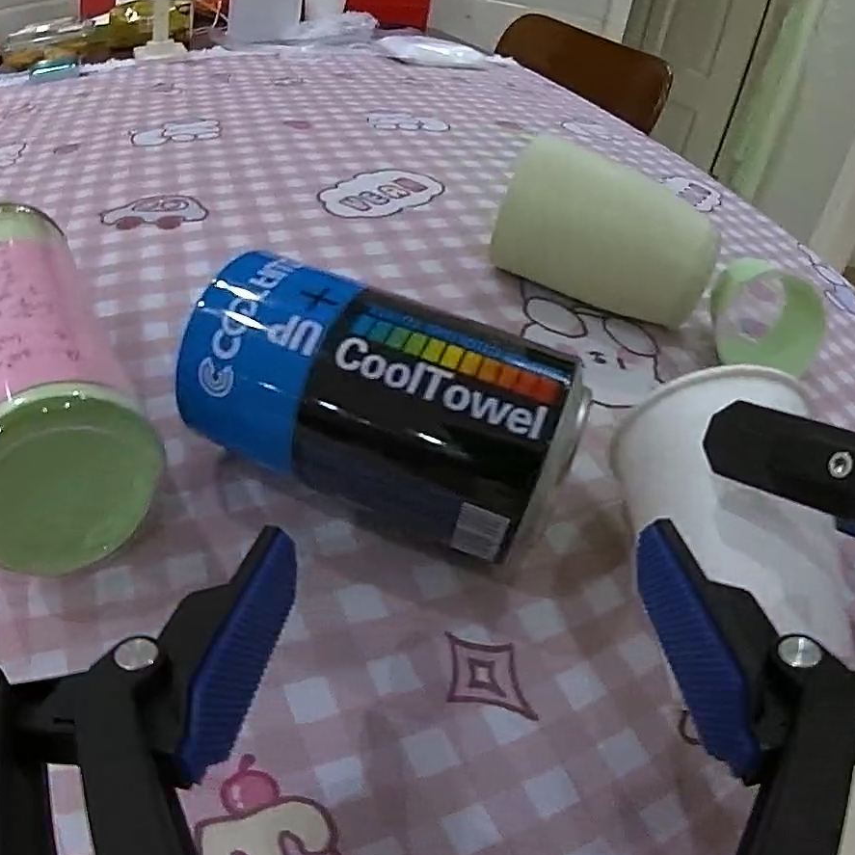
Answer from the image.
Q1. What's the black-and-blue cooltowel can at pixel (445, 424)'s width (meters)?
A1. Best guess: 0.058 meters.

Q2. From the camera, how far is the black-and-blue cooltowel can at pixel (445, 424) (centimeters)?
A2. Close to 14.6 centimeters.

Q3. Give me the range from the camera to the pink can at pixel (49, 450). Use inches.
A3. Its depth is about 4.7 inches.

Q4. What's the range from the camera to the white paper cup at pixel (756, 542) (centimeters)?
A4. Maybe 13.6 centimeters.

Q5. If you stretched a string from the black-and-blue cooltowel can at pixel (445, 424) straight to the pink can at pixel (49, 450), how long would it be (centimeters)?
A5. I'd say 10.1 centimeters.

